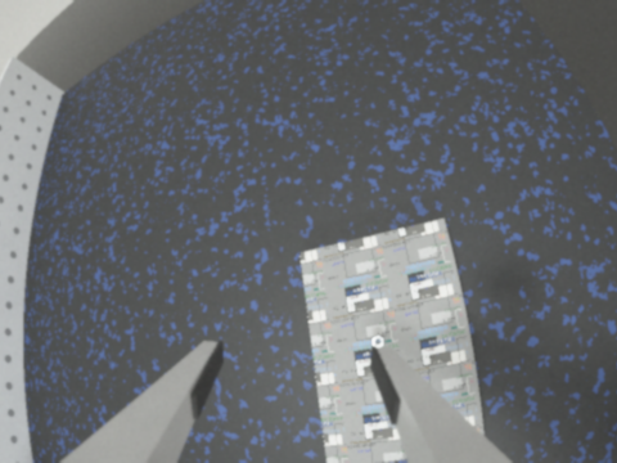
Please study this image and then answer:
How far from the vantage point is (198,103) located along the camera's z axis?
52.0 centimetres

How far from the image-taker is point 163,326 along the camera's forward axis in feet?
1.383

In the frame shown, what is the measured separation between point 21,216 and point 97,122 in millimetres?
272

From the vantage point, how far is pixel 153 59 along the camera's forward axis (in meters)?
0.619

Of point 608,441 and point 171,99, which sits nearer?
point 608,441

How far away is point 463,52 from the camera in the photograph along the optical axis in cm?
38.8

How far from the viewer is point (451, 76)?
384 mm

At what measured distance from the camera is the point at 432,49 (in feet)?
1.327

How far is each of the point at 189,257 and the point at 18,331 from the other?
0.475 m

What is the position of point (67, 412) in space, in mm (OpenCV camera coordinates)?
(-399, 301, 445)

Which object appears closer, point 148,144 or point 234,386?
point 234,386

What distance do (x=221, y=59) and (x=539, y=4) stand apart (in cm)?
147.6

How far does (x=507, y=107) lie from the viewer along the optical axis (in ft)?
1.147

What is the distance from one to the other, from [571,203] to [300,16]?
1.558 ft

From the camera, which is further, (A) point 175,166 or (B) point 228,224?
(A) point 175,166

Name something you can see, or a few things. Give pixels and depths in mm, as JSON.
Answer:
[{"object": "book", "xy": [396, 309], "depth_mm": 317}]

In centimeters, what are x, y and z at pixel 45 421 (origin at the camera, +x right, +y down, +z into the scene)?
(-47.6, 34.6, 45.9)

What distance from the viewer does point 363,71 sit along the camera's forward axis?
1.410 ft
